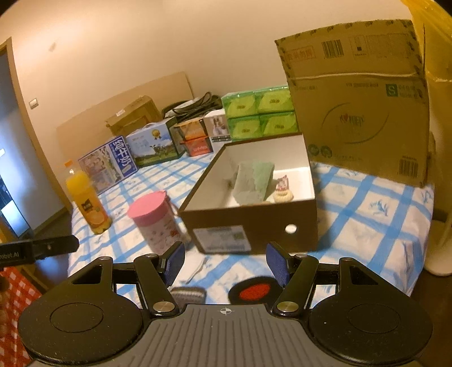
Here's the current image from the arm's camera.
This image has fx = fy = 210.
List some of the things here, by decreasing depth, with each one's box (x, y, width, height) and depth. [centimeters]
black cable: [172, 92, 50, 30]; 160.1 cm
brown storage box: [106, 96, 56, 41]; 154.0 cm
blue milk carton box: [126, 117, 58, 50]; 103.2 cm
blue milk carton box: [78, 136, 60, 58]; 98.8 cm
orange box: [174, 117, 34, 24]; 93.6 cm
green tissue pack: [228, 115, 34, 26]; 74.3 cm
green tissue pack: [222, 91, 35, 28]; 70.4 cm
green tissue pack: [259, 111, 39, 25]; 67.0 cm
green tissue pack: [255, 86, 39, 28]; 62.1 cm
orange juice bottle: [65, 160, 47, 74]; 57.3 cm
light green cloth: [232, 161, 43, 44]; 54.8 cm
pink lidded container: [127, 191, 55, 64]; 39.4 cm
large cardboard box: [275, 20, 154, 166]; 38.1 cm
large cardboard box: [179, 134, 139, 120]; 36.4 cm
black and red brush: [228, 276, 55, 31]; 31.7 cm

